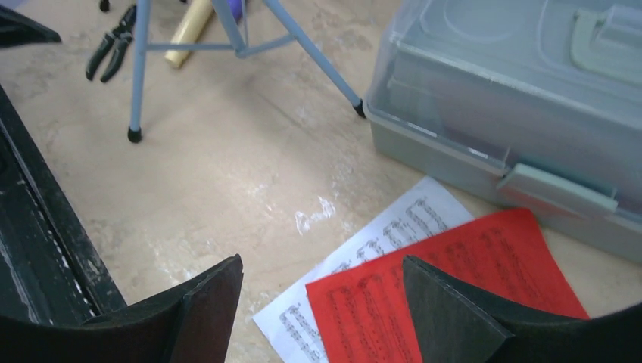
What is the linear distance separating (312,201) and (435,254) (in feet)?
0.58

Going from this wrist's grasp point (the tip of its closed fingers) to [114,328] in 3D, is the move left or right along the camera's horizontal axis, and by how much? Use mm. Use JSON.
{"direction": "left", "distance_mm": 37}

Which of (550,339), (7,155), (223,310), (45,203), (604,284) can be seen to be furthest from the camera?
(7,155)

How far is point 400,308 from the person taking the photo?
397 mm

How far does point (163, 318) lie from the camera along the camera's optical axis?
0.07m

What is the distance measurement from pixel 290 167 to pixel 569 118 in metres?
0.33

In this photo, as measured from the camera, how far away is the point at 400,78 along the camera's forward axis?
309 mm

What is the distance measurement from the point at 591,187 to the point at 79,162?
0.68 m

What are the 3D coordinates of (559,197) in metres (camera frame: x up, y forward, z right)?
(-0.012, 0.306, 0.219)

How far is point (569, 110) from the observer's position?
0.25 meters

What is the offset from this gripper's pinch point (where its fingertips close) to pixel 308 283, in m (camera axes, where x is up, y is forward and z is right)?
(-0.088, 0.266, -0.021)

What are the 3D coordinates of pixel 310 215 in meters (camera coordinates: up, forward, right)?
(-0.041, 0.450, -0.022)

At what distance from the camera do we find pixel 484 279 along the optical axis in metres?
0.40

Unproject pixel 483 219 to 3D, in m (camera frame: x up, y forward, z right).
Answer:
(-0.044, 0.421, 0.201)

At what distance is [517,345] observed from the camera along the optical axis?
6.0cm

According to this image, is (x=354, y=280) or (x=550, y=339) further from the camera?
(x=354, y=280)

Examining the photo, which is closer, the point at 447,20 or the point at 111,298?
the point at 447,20

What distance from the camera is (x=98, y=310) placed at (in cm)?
43.0

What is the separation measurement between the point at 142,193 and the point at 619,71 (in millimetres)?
562

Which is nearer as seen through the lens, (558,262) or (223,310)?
(223,310)

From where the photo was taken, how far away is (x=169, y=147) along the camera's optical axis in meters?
0.51

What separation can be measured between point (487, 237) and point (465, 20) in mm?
262

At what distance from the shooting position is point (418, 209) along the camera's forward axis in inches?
17.23

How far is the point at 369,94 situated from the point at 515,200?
21.1 cm

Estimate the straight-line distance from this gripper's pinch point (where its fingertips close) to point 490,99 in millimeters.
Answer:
221

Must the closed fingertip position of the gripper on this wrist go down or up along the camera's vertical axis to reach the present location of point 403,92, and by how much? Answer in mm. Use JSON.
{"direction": "up", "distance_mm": 127}

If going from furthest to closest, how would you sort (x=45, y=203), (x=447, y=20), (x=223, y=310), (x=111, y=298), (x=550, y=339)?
(x=45, y=203), (x=111, y=298), (x=447, y=20), (x=223, y=310), (x=550, y=339)
